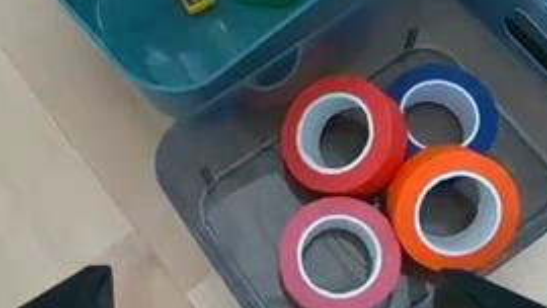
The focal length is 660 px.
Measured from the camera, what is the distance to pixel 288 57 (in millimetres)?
348

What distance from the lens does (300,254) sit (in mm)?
341

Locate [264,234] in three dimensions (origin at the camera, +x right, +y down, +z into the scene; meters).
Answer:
(-0.006, 0.045, 0.367)

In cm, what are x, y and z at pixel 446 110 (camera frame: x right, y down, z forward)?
(9.7, -2.4, 38.2)

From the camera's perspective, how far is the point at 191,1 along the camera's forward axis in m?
0.406

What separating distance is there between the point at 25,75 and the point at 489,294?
37.0cm

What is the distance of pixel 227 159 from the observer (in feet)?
1.240

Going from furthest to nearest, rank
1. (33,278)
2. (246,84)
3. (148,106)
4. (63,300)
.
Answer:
(148,106), (33,278), (246,84), (63,300)

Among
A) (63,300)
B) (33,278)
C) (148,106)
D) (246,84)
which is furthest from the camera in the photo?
(148,106)

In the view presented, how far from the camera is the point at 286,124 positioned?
0.362 meters

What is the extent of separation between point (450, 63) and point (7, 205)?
0.273m

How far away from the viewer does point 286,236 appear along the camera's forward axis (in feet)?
1.126

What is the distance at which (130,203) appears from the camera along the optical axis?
378 millimetres

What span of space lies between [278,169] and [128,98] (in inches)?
4.07

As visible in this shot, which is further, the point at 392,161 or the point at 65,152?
the point at 65,152

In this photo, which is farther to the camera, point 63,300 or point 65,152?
point 65,152

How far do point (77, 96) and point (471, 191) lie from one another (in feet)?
0.773

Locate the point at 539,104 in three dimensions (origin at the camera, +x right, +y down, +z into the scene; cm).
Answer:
(14.9, -2.8, 38.6)

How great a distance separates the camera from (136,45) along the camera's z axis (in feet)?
1.340

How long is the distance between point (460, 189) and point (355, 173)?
0.057m

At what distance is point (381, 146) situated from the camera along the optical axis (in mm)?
338

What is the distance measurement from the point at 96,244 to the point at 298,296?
122mm
